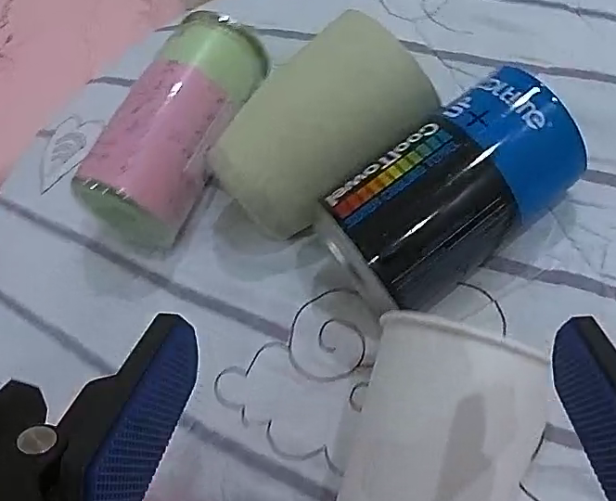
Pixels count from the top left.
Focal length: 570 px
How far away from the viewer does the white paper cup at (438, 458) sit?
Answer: 0.165 metres
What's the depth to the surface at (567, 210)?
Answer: 0.251 metres
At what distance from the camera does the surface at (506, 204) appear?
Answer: 0.216 metres
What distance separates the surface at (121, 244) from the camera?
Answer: 0.338 metres
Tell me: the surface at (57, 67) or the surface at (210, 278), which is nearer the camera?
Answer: The surface at (210, 278)
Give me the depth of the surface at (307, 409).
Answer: 0.247 metres
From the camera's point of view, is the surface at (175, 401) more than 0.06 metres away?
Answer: Yes
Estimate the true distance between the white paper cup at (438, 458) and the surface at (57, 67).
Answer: 0.889 metres
